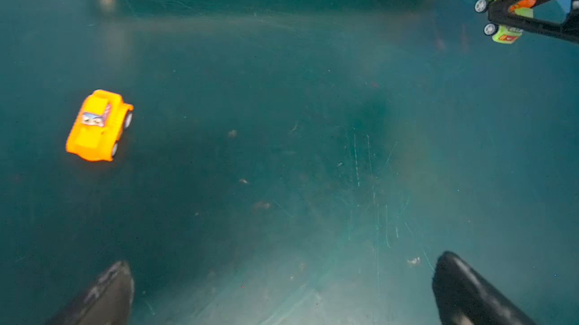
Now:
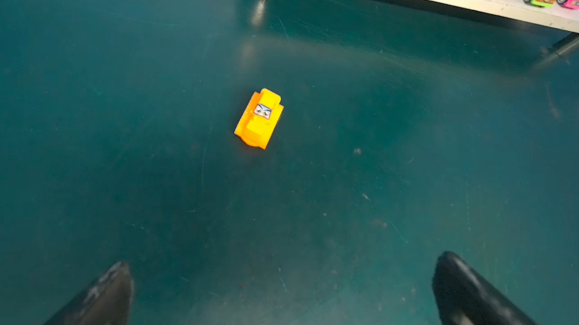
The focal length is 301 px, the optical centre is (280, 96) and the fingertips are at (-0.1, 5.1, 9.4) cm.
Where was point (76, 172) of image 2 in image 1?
out of view
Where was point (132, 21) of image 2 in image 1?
out of view
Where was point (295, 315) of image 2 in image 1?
out of view
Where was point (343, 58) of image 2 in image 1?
[210, 31]
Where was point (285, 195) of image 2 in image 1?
[144, 206]
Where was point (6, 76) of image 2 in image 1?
out of view
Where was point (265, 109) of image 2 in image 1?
[94, 117]
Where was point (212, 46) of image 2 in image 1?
[31, 48]
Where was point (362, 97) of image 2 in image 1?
[234, 71]
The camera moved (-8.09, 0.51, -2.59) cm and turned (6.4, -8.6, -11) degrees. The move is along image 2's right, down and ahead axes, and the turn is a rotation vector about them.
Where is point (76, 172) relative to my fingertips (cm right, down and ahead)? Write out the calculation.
In image 1: out of view, so can't triangulate
Depth ≈ 21.0 cm
Right of the camera ≈ -14.2 cm
Down from the camera ≈ 4.8 cm
From the fingertips = (right, down, depth) − fingertips = (-14.2, 4.8, 21.0) − (-0.1, 5.1, 9.4) = (-14.1, -0.3, 11.6) cm
Would the fingertips close on that exact spot? no
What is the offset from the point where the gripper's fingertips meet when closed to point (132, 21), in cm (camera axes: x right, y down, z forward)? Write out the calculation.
In image 1: out of view, so can't triangulate
Depth ≈ 27.4 cm
Right of the camera ≈ -13.5 cm
Down from the camera ≈ -6.5 cm
From the fingertips = (right, down, depth) − fingertips = (-13.5, -6.5, 27.4) − (-0.1, 5.1, 9.4) = (-13.4, -11.6, 18.0) cm
Would the fingertips close on that exact spot? no
